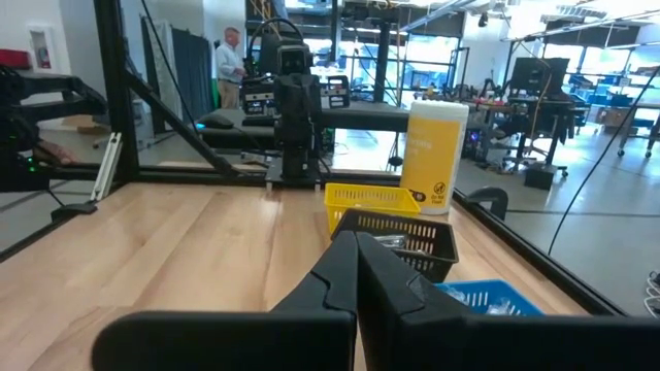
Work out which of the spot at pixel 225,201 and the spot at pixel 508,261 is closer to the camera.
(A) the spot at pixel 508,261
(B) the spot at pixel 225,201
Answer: (A)
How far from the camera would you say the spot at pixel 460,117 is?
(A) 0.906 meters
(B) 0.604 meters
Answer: (B)
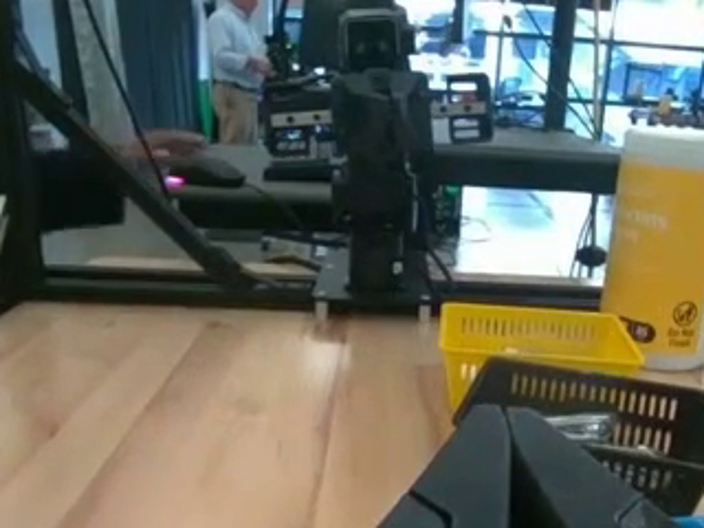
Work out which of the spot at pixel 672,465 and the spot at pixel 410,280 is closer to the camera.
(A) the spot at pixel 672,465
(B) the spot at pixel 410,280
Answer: (A)
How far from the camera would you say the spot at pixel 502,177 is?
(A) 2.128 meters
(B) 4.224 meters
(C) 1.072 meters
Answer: (C)
